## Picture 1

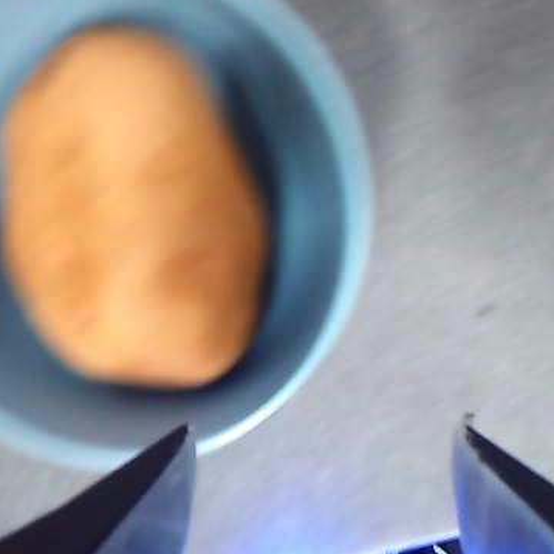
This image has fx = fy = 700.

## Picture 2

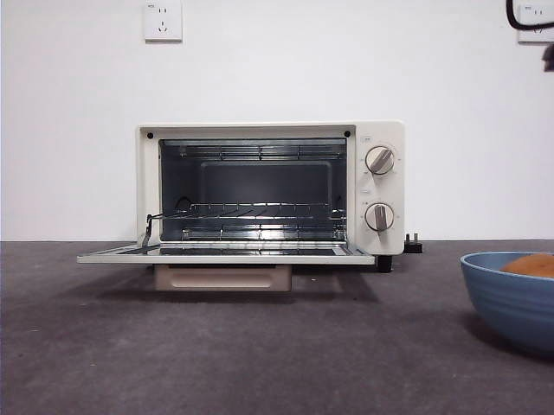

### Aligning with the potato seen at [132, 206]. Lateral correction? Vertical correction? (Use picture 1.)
The move is 4.8 cm to the left and 3.5 cm up.

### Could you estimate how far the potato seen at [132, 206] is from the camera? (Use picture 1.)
16.7 cm, roughly.

